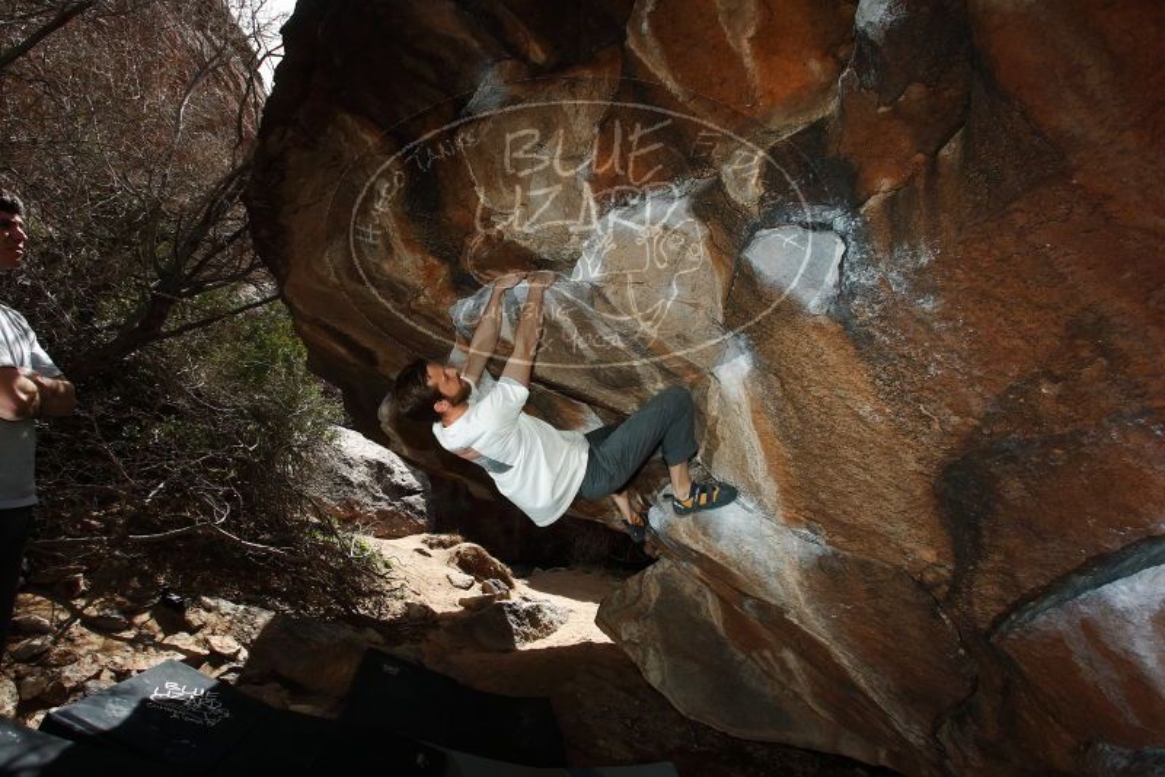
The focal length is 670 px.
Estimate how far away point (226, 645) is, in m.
3.926
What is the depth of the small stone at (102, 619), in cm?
369.5
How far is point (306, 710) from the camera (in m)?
3.596
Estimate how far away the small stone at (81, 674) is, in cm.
327.5
